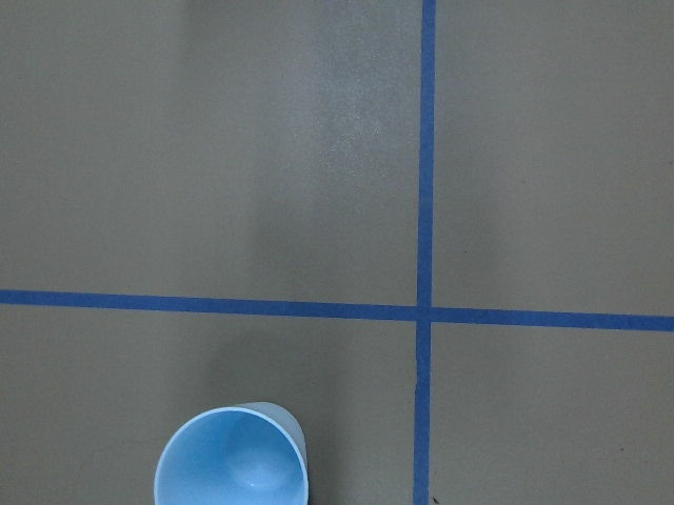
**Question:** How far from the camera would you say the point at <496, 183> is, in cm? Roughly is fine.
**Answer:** I'd say 34 centimetres.

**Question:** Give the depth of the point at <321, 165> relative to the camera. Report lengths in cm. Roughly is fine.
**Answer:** It's 35 centimetres away.

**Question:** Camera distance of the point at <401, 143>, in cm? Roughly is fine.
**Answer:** 35 centimetres.

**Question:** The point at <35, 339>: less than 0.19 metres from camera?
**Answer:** No.

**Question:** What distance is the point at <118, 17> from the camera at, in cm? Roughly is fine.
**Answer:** The depth is 37 centimetres.

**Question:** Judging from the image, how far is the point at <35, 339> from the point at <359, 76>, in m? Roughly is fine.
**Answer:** roughly 0.30 metres

